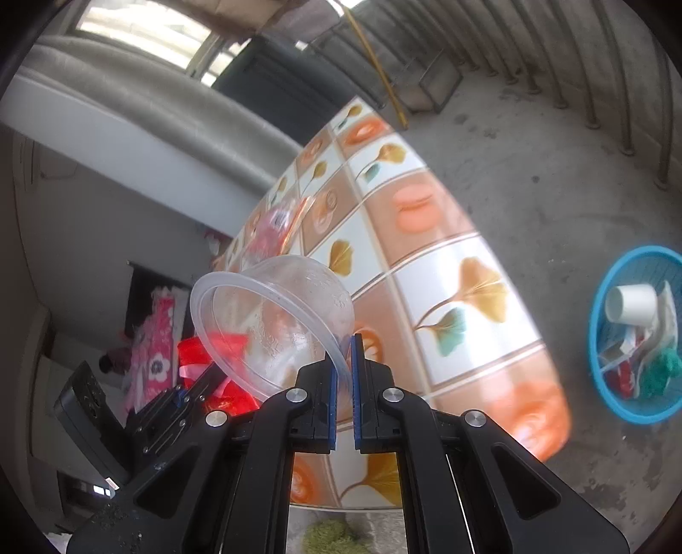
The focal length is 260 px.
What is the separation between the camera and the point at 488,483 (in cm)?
4.1

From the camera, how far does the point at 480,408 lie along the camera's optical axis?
11.7 centimetres

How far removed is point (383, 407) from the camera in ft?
0.24

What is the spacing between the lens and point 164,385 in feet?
4.96

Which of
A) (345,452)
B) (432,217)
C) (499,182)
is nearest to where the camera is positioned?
(345,452)

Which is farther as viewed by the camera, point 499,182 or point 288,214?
point 499,182

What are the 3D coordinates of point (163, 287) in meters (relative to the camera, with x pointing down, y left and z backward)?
(0.058, 1.716, -2.012)

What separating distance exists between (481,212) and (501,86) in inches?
24.91

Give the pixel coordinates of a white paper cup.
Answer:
(632, 304)

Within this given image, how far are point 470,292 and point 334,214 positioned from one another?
0.602 ft

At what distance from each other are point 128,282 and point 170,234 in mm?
924

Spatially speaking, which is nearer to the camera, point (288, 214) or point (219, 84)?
point (288, 214)

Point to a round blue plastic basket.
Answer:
(597, 341)

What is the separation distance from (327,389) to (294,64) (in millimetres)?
981

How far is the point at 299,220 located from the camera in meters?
0.35

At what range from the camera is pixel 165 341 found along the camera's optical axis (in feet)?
5.63

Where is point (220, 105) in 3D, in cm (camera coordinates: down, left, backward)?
(-61.0, 44.4, -68.0)

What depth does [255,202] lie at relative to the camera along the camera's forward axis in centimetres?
101.1

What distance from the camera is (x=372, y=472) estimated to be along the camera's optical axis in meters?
0.14
